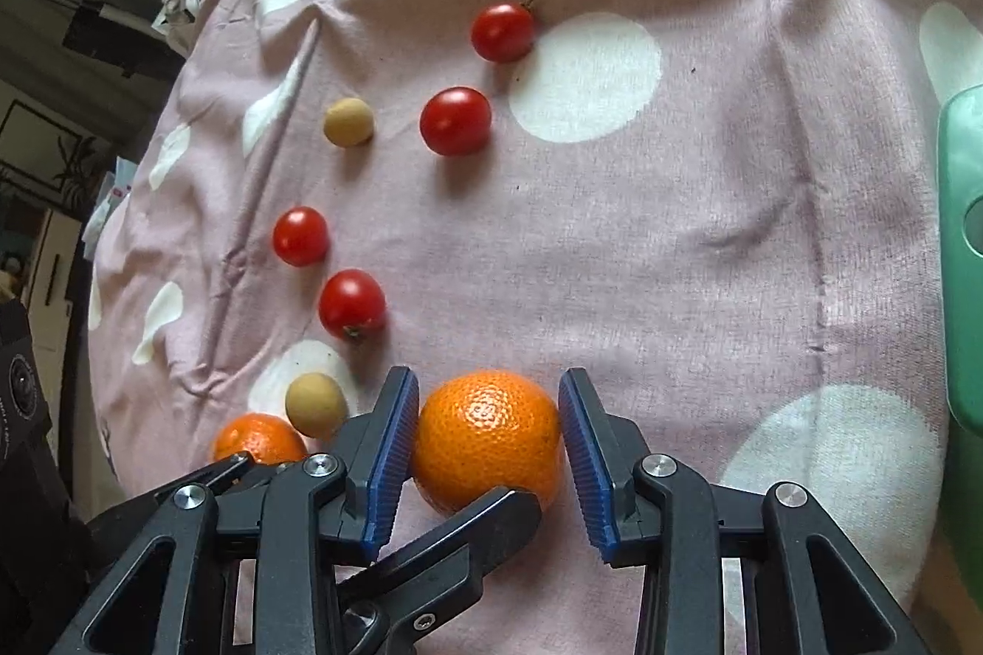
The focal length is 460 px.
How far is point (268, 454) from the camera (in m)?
0.15
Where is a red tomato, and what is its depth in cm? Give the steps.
Position in the image: (456, 119)
Opposite edges: (419, 121), (491, 121)
Apparent size = 491 - 419 = 72 px
Actual size ≈ 3.0 cm
Depth = focal length × actual size / apparent size = 460 × 3.0 / 72 = 19.2 cm
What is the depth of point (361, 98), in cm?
23.3
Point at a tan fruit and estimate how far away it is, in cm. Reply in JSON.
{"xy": [316, 409], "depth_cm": 16.0}
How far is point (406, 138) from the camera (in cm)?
21.1
